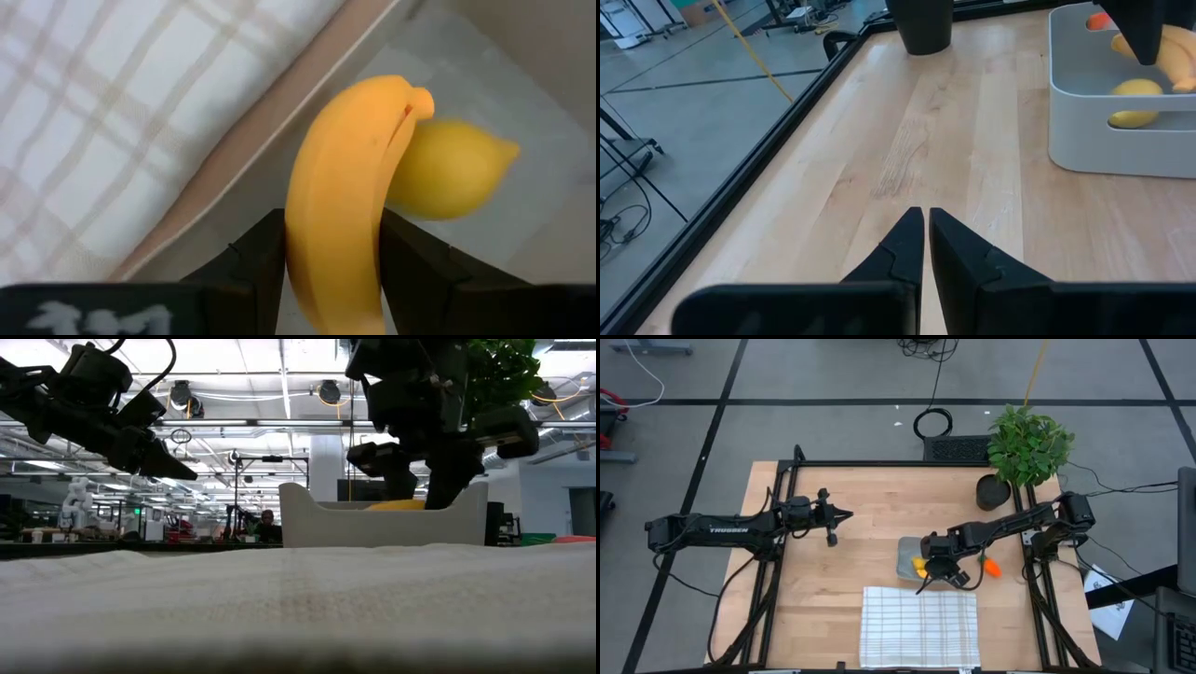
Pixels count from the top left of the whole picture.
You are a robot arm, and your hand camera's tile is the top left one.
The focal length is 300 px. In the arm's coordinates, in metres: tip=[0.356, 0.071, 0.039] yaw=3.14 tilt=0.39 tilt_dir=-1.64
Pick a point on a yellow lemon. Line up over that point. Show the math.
Yellow lemon: at (447, 168)
Spot straight below the gripper: (328, 219)
Error right in the picture ≈ 0.040 m
Error up in the picture ≈ 0.019 m
Picture right, in the arm's axes = (cos(yaw), sin(yaw)) = (cos(3.14), sin(3.14)) = (-1.000, 0.002)
Picture up, in the arm's axes = (-sin(yaw), cos(yaw)) = (-0.002, -1.000)
Move = error right · picture right + error up · picture up = 0.040 · (-1.000, 0.002) + 0.019 · (-0.002, -1.000) = (-0.040, -0.019) m
Target = tip + move = (0.356, 0.071) + (-0.040, -0.019) = (0.316, 0.052) m
Length of the move = √((-0.040)² + (-0.019)²) = 0.044 m
Already lined up (within 0.02 m)? 0.044 ≥ 0.02, so no
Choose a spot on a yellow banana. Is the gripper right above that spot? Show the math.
Yellow banana: at (344, 195)
Spot straight below the gripper: (328, 219)
Error right in the picture ≈ 0.000 m
Error up in the picture ≈ 0.011 m
Picture right, in the arm's axes = (cos(yaw), sin(yaw)) = (cos(3.14), sin(3.14)) = (-1.000, 0.002)
Picture up, in the arm's axes = (-sin(yaw), cos(yaw)) = (-0.002, -1.000)
Move = error right · picture right + error up · picture up = 0.000 · (-1.000, 0.002) + 0.011 · (-0.002, -1.000) = (0.000, -0.011) m
Target = tip + move = (0.356, 0.071) + (0.000, -0.011) = (0.356, 0.060) m
Length of the move = √(0.000² + (-0.011)²) = 0.011 m
Lined up (within 0.02 m)? 0.011 < 0.02, so yes
